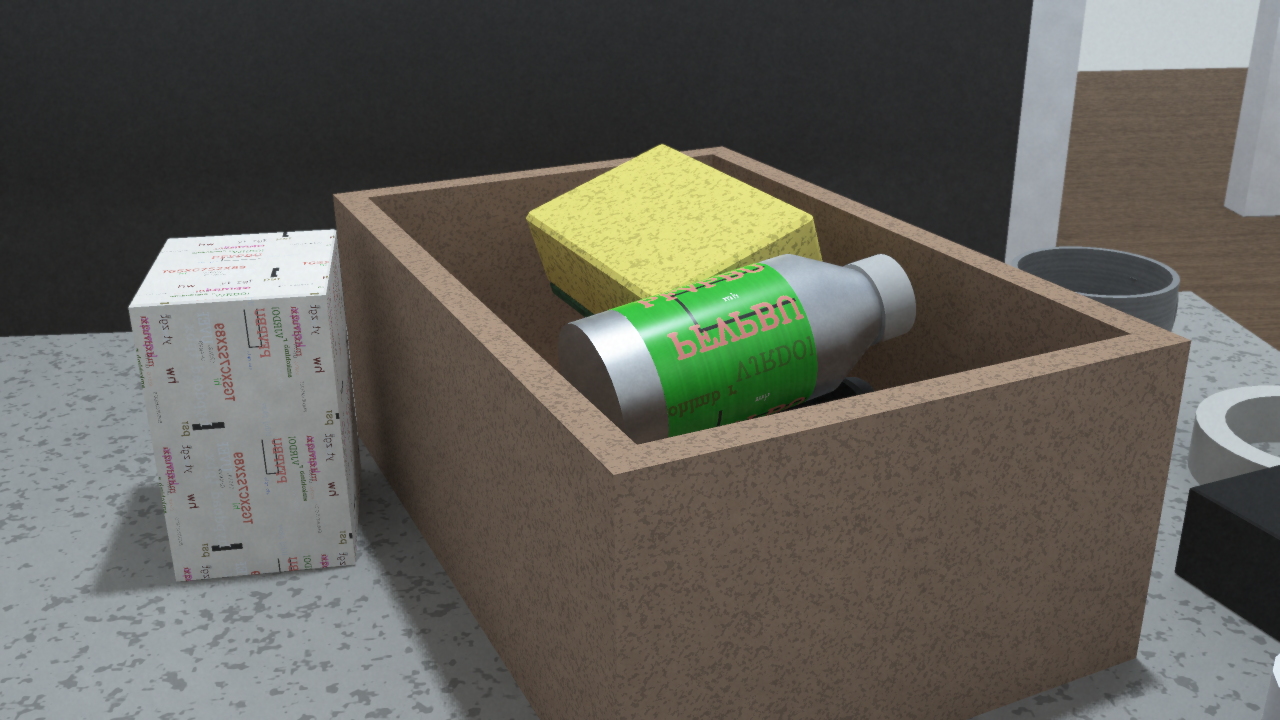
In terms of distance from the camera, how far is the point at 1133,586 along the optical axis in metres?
0.43

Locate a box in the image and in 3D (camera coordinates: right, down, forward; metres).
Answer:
(250, 403), at (-0.145, 0.016, 0.468)

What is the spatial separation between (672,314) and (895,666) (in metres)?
0.13

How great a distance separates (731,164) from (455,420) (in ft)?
0.77

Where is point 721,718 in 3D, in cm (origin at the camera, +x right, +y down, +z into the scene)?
(2.3, 10.3, 36.3)

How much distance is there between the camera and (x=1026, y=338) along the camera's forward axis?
1.464ft

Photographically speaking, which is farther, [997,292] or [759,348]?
[997,292]

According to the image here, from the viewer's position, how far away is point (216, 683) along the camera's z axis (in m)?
0.43

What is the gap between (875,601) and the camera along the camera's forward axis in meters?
0.37

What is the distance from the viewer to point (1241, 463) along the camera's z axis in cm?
53.2

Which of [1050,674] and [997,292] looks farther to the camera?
[997,292]

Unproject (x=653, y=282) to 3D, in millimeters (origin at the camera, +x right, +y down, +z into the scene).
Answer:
(5, -28, 455)

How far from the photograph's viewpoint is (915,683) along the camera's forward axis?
39.5 cm

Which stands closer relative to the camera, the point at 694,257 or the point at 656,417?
the point at 656,417

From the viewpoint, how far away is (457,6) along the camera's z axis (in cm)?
101.0

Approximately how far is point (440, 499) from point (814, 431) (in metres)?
0.19

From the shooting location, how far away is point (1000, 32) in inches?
41.62

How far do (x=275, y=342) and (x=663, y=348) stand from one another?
0.16 meters
